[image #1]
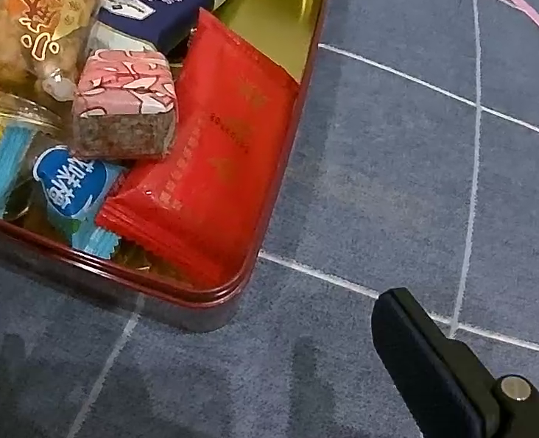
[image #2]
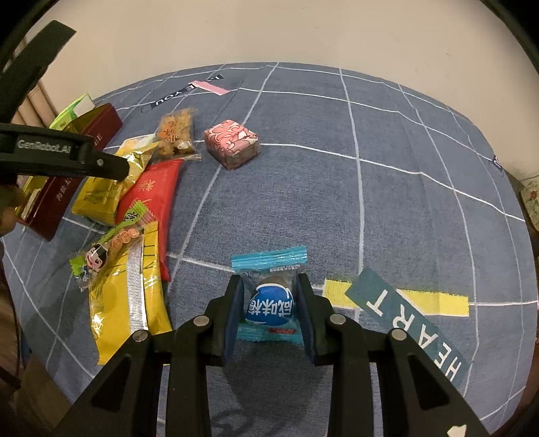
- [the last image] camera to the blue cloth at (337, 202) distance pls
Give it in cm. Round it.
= 15
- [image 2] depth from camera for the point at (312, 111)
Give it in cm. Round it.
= 22
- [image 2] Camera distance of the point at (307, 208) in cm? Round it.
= 15
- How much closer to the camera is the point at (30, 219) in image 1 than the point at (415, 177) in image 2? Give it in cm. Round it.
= 3
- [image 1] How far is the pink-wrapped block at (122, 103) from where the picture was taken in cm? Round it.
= 13
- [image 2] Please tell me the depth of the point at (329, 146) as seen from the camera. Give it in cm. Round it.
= 19
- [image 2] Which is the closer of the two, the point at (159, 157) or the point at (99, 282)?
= point at (99, 282)
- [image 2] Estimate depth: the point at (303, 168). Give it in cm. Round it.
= 17
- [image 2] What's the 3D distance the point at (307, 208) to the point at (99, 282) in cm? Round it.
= 16
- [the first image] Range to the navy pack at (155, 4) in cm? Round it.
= 19
